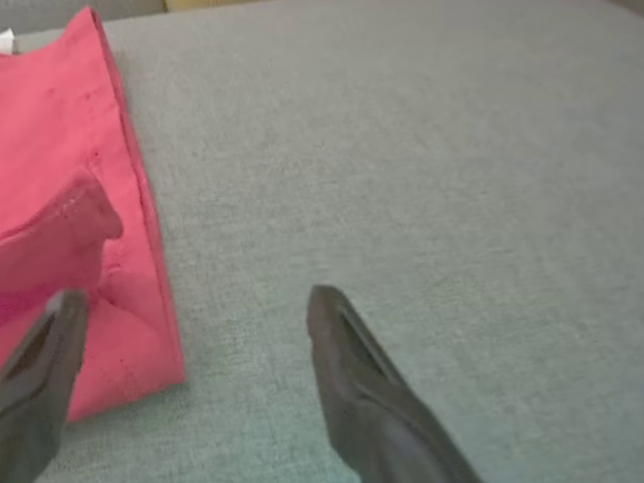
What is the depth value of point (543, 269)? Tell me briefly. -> The range from the camera to point (543, 269) is 211 mm.
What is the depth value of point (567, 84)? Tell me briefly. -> The range from the camera to point (567, 84) is 303 mm.
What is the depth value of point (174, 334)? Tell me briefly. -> The range from the camera to point (174, 334) is 159 mm.
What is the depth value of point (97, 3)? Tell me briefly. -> The range from the camera to point (97, 3) is 467 mm.
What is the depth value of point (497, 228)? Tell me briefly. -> The range from the camera to point (497, 228) is 220 mm.
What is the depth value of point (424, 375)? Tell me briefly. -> The range from the camera to point (424, 375) is 173 mm.
